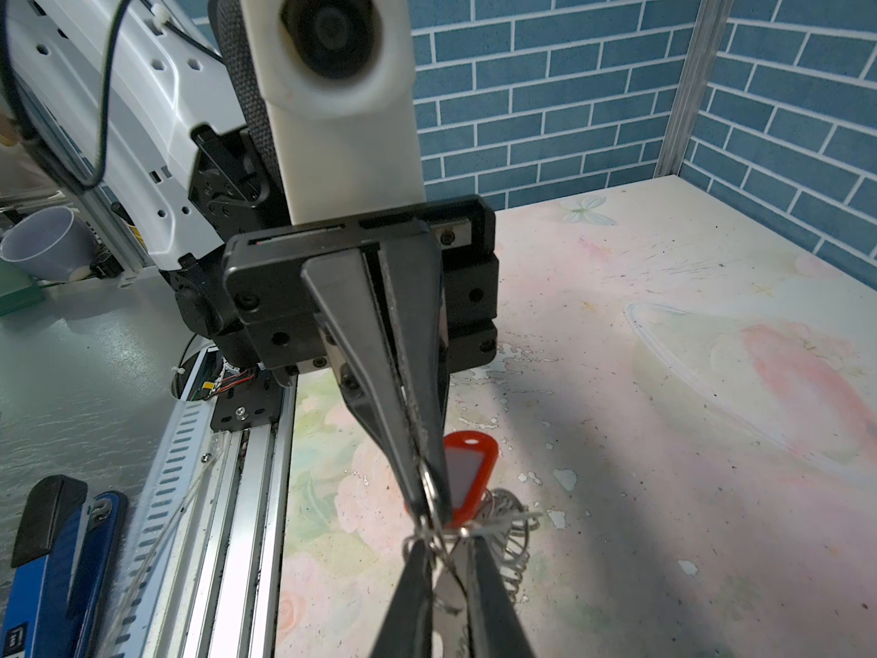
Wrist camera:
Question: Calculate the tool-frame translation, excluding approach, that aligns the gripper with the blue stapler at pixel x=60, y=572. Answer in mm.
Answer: Shift 289 mm left and 181 mm down.

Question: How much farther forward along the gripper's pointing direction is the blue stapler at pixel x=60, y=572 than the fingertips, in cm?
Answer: About 11.2 cm along the axis.

